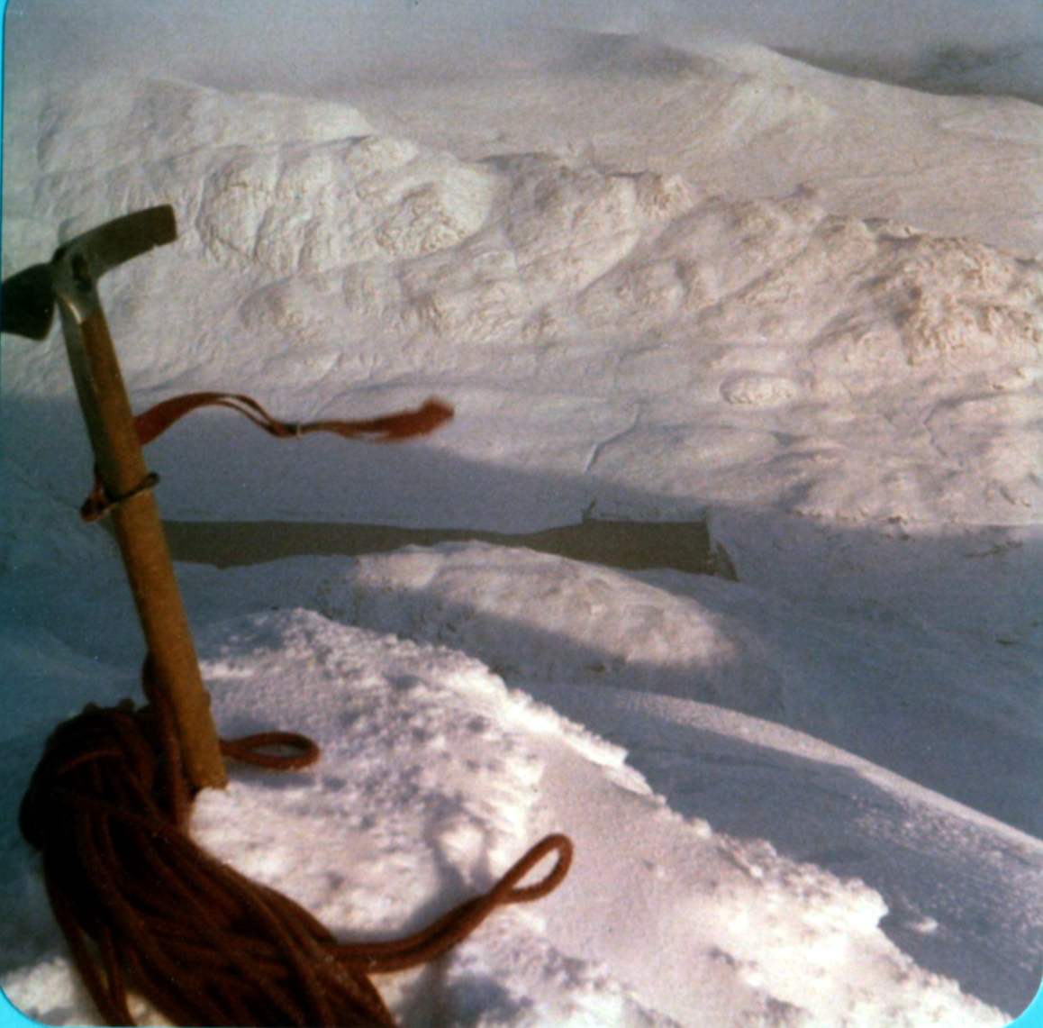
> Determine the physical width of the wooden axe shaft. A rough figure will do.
Maybe 0.04 metres.
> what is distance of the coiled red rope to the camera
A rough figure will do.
Around 1.20 metres.
